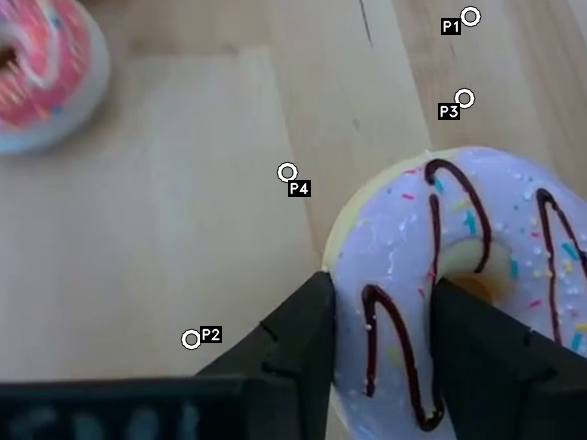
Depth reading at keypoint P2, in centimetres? approximately 11.9 centimeters
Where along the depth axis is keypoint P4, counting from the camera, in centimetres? approximately 13.0 centimeters
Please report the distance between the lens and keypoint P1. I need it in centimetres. approximately 14.7 centimeters
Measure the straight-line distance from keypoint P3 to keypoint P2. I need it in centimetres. approximately 11.6 centimeters
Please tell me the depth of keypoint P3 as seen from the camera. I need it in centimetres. approximately 14.1 centimeters
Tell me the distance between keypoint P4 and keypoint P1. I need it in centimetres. approximately 9.1 centimeters
